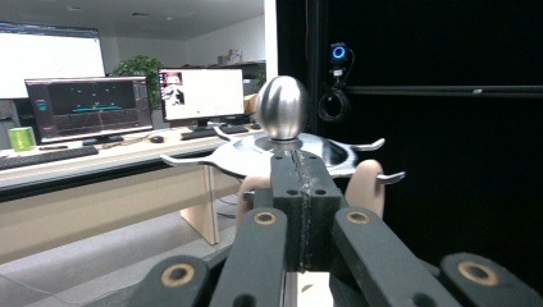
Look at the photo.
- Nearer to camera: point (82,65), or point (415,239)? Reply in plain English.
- Between point (82,65) and point (415,239), the lens is nearest to point (415,239).
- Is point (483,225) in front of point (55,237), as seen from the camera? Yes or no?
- yes
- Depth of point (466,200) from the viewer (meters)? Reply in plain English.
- From the lens, point (466,200) is about 1.13 m away.
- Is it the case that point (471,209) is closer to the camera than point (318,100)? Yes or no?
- yes
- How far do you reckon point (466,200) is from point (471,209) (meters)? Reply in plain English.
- Straight-line distance, point (466,200) to point (471,209): 0.04 m.
